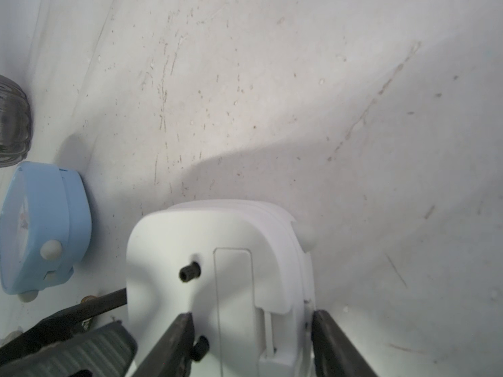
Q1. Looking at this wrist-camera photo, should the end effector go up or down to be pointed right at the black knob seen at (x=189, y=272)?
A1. up

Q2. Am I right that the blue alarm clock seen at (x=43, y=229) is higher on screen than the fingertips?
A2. yes

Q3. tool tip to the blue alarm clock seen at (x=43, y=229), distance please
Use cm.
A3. 17.2 centimeters

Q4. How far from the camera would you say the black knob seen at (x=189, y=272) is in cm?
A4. 8.9 centimeters

